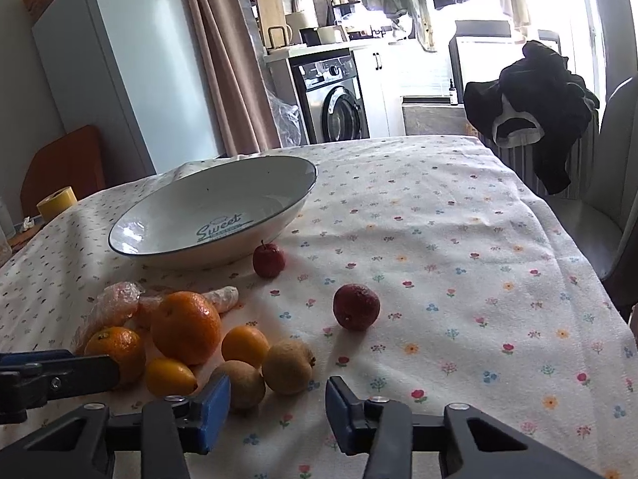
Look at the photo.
### Rotating the image by a full turn, which half holds the orange @ (184,325), right or left?
[A] left
[B] right
A

### If this photo were flipped vertically, top to bottom, would the small tan round fruit @ (289,361) be on the left or right side of the yellow tape roll?
[A] right
[B] left
A

### Someone faces the lens and wants the orange @ (184,325). Starting from the small tan round fruit @ (289,361), which way should they reach, their right or left?
[A] left
[B] right
B

### If detections are sorted by top-left-origin y in ascending order, which comes first, the yellow tape roll or the small tan round fruit @ (289,361)?
[A] the small tan round fruit
[B] the yellow tape roll
B

